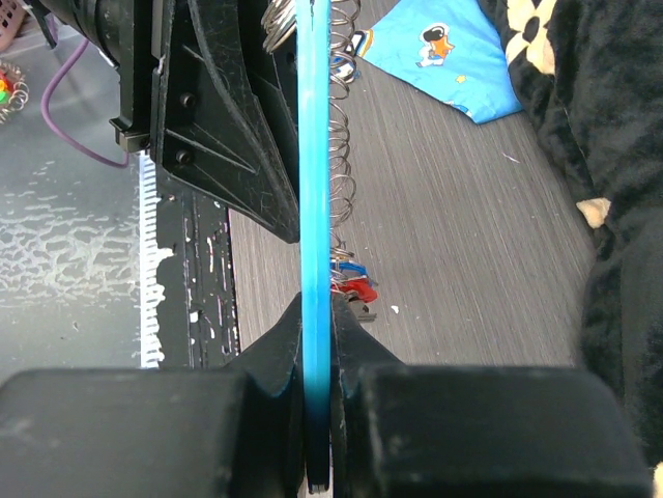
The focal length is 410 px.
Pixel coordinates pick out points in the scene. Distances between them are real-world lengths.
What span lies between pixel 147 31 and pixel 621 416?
0.668 ft

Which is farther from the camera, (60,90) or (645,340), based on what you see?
(60,90)

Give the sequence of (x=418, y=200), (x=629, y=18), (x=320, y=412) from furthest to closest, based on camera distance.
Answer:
(x=418, y=200), (x=629, y=18), (x=320, y=412)

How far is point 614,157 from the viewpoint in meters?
0.382

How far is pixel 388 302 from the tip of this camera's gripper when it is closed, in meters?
0.342

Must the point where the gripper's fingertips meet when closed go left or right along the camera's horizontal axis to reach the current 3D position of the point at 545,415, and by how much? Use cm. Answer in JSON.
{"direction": "right", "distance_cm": 2.0}

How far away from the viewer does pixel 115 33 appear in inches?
7.49

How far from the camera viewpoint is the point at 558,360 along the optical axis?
16.90 inches

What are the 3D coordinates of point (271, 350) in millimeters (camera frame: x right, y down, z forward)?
(-12, 22, 91)

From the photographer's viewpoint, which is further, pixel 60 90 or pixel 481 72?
pixel 60 90

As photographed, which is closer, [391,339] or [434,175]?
[391,339]

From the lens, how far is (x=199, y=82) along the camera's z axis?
18.3 centimetres

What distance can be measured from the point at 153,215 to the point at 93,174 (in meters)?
0.135

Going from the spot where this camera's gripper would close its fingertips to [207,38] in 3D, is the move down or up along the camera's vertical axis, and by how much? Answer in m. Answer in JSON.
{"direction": "up", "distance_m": 0.101}

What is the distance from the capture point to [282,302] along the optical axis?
502 mm

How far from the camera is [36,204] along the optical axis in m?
0.615

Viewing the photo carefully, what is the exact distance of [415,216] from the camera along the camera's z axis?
509 millimetres

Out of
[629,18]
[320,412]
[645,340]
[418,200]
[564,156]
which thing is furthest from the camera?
[418,200]

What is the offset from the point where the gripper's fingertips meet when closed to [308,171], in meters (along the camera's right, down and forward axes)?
(-0.001, -0.034, -0.067)

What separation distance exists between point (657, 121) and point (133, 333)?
0.601m

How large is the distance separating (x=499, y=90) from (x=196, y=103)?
1.525 feet

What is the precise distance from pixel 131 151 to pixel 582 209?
442 millimetres

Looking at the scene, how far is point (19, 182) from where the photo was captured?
0.636 meters

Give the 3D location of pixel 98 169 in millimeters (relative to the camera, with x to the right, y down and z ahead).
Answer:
(-347, -128, 616)

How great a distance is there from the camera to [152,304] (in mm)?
529

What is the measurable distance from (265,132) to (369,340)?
11.5cm

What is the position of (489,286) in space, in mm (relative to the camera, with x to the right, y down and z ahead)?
(188, 38, 466)
